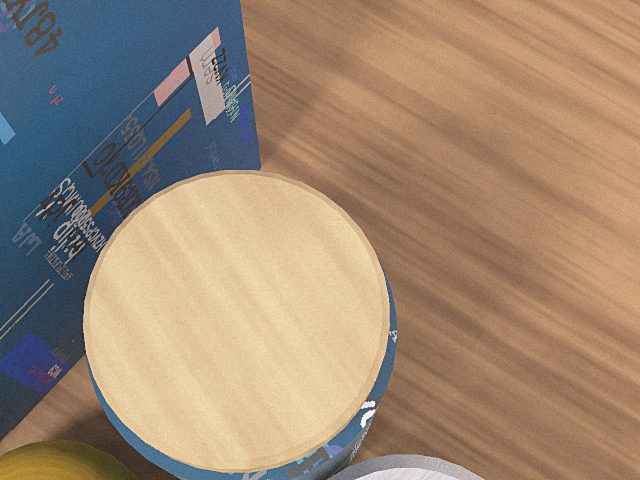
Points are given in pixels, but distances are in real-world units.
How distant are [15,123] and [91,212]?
2.92 inches

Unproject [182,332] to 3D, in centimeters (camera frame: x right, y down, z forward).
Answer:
(-3.3, 2.2, 25.3)

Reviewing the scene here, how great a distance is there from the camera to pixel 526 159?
42.8 centimetres

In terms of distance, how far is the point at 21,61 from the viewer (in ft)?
0.742

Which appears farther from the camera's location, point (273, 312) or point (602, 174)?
point (602, 174)

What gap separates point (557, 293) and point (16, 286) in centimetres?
21.0

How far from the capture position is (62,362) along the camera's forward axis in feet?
1.271

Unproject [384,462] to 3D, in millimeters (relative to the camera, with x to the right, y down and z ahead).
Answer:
(18, 61, 287)

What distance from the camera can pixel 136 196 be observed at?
335 millimetres

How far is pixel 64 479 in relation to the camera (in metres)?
0.333

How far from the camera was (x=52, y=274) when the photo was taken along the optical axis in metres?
0.322

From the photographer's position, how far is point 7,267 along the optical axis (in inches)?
11.48

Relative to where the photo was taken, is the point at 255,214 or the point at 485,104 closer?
the point at 255,214

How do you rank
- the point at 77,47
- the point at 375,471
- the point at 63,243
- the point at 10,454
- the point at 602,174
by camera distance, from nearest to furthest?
the point at 77,47
the point at 375,471
the point at 63,243
the point at 10,454
the point at 602,174

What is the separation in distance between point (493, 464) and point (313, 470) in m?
0.144

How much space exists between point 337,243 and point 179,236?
3.9 centimetres

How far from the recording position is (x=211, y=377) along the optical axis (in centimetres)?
25.0
